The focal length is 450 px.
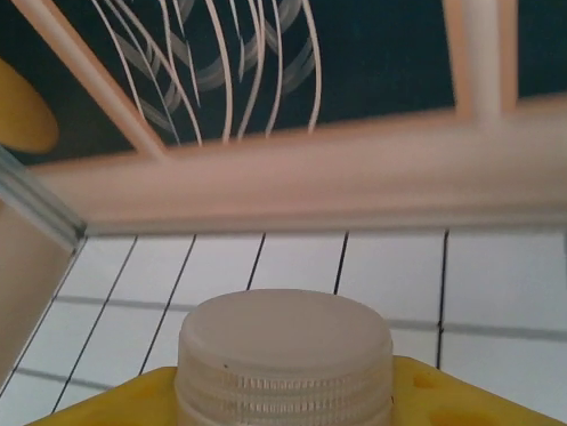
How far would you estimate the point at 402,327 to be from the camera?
39.7 cm

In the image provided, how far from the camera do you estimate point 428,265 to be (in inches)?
16.71

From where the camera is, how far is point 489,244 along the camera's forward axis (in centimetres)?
41.4

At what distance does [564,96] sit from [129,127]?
0.409m

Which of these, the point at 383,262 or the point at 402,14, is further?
the point at 383,262

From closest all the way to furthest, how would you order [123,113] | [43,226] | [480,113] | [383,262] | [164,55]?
[480,113], [164,55], [383,262], [123,113], [43,226]

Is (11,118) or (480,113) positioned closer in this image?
(480,113)

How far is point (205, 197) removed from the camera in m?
0.564

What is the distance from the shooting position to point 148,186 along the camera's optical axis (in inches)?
22.77

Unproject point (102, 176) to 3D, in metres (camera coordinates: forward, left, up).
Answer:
(0.586, 0.239, 0.048)

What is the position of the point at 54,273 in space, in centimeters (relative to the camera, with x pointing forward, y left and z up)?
(68.5, 35.7, -9.4)

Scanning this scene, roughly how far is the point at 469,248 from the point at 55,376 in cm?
47.8

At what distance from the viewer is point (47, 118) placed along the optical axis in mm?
517

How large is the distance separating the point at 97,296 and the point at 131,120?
0.237 m

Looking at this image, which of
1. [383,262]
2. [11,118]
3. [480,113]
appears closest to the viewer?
[480,113]

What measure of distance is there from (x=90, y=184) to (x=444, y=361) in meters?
0.491

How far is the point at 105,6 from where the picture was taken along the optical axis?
374 mm

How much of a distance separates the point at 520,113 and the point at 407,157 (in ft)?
0.331

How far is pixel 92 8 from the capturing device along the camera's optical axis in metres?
0.379

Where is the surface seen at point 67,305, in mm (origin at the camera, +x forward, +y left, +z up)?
(582, 285, -122)

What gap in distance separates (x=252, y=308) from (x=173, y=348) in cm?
42.3

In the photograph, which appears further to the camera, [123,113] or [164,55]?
[123,113]

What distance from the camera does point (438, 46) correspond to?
335mm
